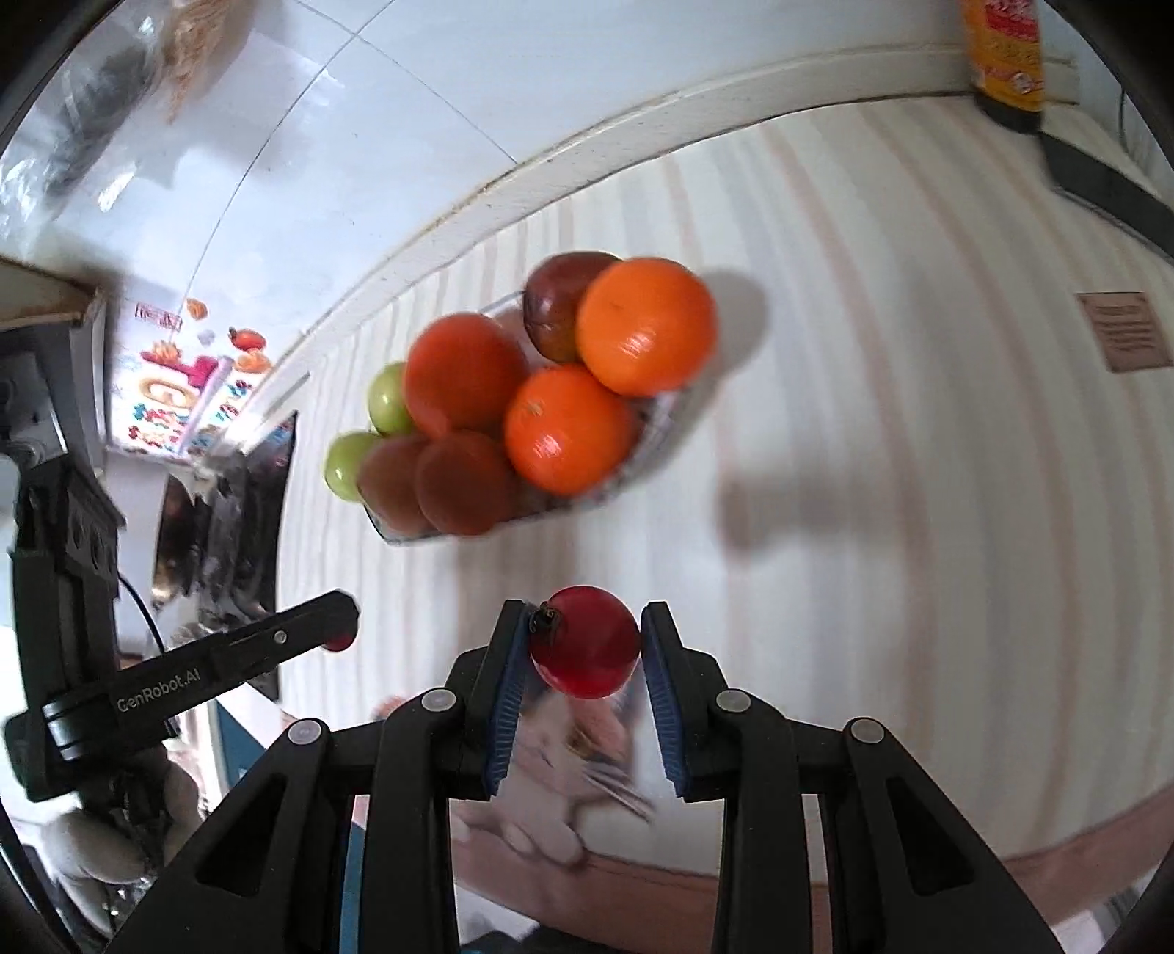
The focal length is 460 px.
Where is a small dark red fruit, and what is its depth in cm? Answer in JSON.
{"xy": [585, 637], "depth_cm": 11.5}
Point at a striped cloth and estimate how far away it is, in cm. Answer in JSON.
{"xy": [907, 514], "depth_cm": 16.2}
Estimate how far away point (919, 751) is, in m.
0.134
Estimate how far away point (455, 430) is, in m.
0.241
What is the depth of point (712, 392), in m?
0.224
